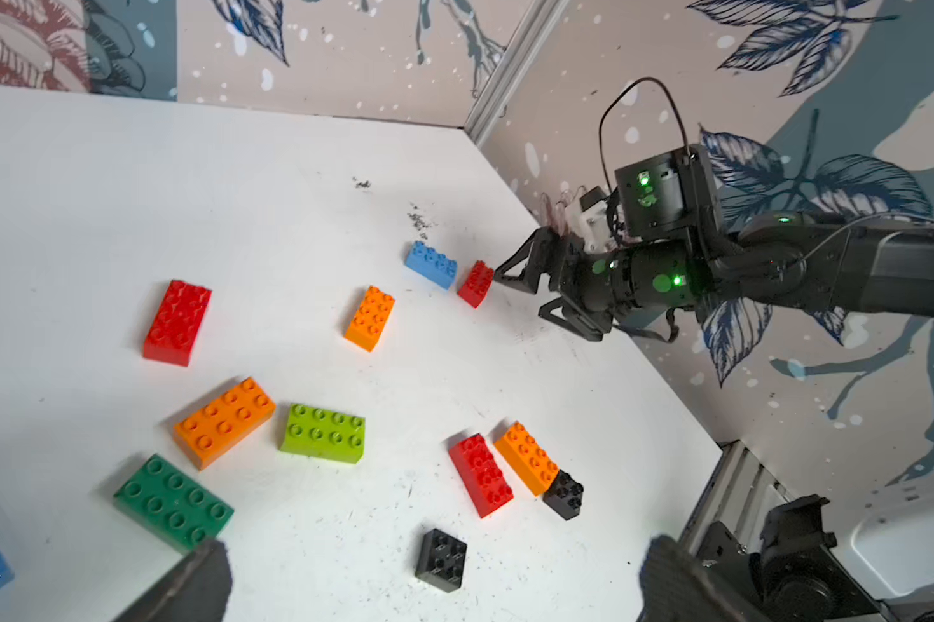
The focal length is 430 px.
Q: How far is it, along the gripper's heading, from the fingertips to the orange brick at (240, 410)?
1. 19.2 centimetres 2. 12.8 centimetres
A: 1
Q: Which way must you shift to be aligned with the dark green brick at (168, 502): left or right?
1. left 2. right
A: 1
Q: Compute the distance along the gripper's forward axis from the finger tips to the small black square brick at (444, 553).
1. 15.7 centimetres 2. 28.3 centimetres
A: 1
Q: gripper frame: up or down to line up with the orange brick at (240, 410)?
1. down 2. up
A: 1
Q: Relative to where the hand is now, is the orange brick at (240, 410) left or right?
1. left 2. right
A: 1
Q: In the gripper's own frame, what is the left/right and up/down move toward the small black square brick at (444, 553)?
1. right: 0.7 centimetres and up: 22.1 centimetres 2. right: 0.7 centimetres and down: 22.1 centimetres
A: 2
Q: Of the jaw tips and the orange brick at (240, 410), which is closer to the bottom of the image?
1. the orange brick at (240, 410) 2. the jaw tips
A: 2
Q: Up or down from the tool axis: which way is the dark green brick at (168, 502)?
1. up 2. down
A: 2
